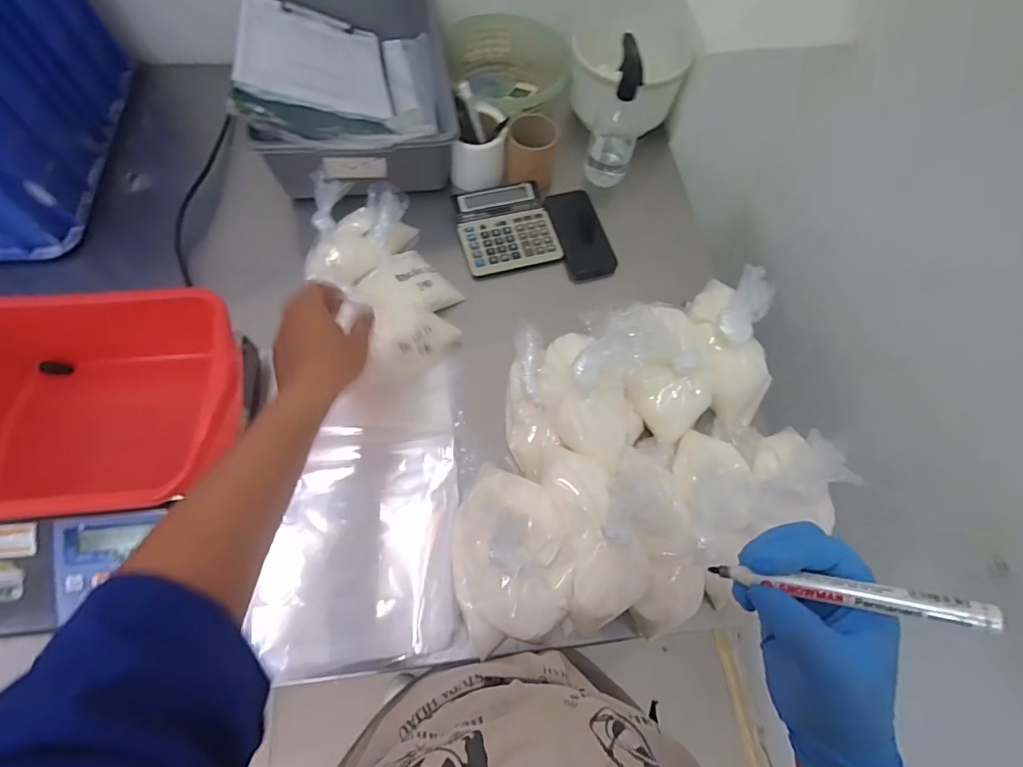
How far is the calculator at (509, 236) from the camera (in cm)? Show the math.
Edges: (458, 239), (550, 218)
Real size: about 15.3 cm
Apparent size = sqrt((550 - 458)^2 + (239 - 218)^2) = 94 px
Focal length: about 460 px
Depth = focal length * real size / apparent size = 460 * 15.3 / 94 = 74.9 cm
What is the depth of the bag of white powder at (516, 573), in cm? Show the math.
Edges: (491, 467), (526, 642)
Real size: about 18.7 cm
Apparent size = sqrt((526 - 491)^2 + (642 - 467)^2) = 178 px
Depth = focal length * real size / apparent size = 460 * 18.7 / 178 = 48.3 cm
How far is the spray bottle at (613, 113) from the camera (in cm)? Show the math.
Edges: (634, 36), (599, 187)
Real size: about 24.9 cm
Apparent size = sqrt((634 - 599)^2 + (187 - 36)^2) = 155 px
Depth = focal length * real size / apparent size = 460 * 24.9 / 155 = 73.9 cm
